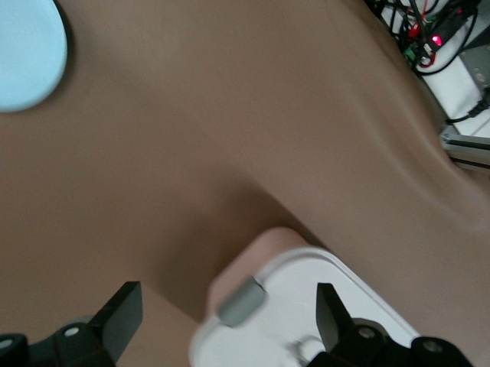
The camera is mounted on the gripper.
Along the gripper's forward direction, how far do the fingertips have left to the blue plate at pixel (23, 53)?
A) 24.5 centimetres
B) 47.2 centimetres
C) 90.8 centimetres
A
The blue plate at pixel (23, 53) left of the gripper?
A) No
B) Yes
B
